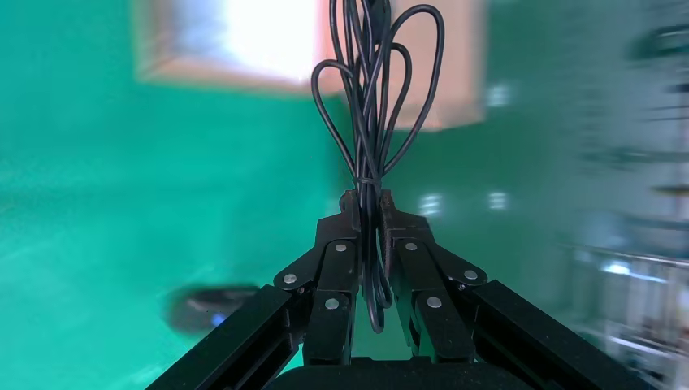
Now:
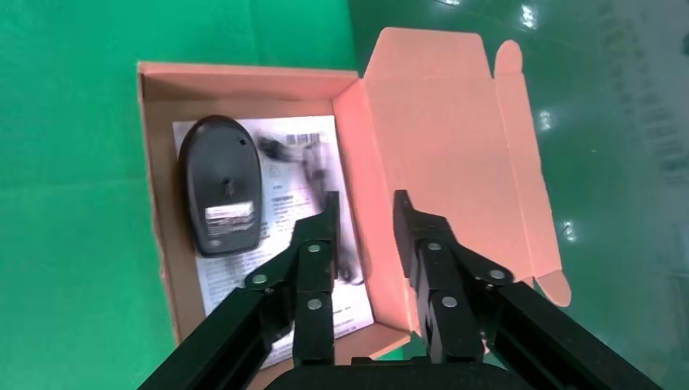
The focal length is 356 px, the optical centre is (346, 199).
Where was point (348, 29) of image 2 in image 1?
out of view
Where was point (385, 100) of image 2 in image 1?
out of view
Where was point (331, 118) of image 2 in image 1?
out of view
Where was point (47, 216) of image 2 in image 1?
out of view
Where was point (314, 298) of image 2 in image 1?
on the gripper
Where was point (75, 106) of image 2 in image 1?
out of view
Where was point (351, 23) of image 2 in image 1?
out of view
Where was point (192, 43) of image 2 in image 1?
out of view
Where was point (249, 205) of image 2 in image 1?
out of view
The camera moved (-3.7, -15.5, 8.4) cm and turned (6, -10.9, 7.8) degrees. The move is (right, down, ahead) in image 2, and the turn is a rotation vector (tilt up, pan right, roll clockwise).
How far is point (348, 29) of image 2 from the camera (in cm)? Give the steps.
Match in image 1: out of view, so can't triangulate
Estimated depth: about 38.8 cm
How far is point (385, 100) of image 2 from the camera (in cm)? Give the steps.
Match in image 1: out of view, so can't triangulate
Estimated depth: about 32.5 cm
